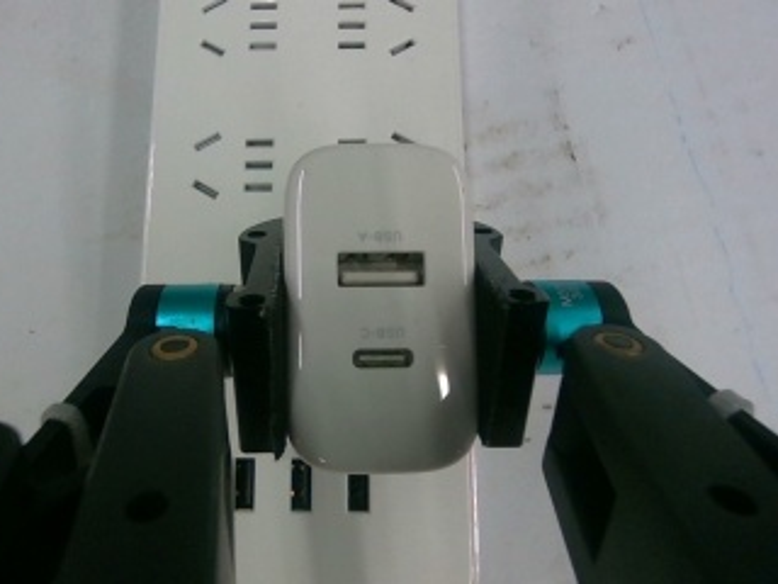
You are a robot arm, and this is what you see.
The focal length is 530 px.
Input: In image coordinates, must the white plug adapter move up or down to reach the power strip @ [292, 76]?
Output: Up
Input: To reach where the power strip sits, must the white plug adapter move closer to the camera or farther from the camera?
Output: Farther
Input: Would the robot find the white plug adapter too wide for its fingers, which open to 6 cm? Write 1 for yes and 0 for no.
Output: 0
